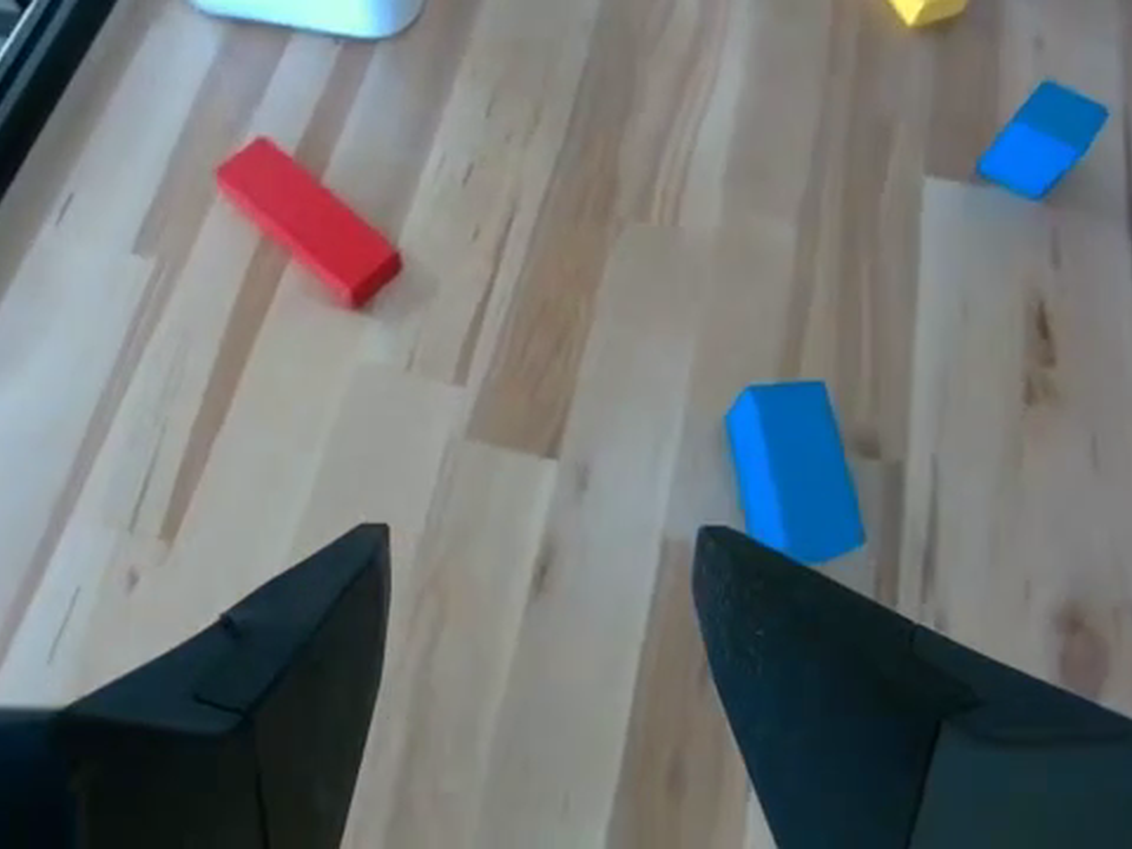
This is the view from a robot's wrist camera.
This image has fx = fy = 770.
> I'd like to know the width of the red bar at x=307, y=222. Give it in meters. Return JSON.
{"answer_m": 0.034}
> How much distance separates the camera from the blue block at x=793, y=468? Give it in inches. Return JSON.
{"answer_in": 10.4}
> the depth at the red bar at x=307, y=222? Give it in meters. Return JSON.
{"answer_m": 0.325}
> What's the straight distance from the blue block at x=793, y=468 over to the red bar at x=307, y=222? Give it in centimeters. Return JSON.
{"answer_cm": 21.8}
